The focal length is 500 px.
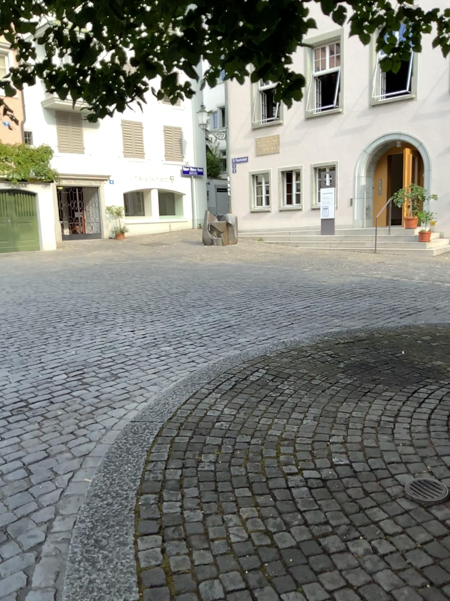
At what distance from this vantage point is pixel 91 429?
341 centimetres

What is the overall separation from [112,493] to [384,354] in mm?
3091

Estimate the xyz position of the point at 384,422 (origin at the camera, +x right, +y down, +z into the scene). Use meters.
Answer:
(1.02, 0.80, 3.21)

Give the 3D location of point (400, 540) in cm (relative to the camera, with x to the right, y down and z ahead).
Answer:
(74, 102, 211)

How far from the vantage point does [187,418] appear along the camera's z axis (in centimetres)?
335

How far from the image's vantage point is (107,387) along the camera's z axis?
166 inches

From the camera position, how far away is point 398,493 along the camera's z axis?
2445 mm

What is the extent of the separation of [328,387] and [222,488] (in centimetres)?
162

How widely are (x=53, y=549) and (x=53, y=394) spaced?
80.6 inches

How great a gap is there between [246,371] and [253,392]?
507 mm

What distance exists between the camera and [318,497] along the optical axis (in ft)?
7.97

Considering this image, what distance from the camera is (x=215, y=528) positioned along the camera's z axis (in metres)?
2.20

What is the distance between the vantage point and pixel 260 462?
9.07ft

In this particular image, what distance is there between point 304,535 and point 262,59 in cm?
324

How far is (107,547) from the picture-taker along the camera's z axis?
6.78 feet

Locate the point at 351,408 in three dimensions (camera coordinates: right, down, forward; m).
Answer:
(0.88, 0.77, 3.47)

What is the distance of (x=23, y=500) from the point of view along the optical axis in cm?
262
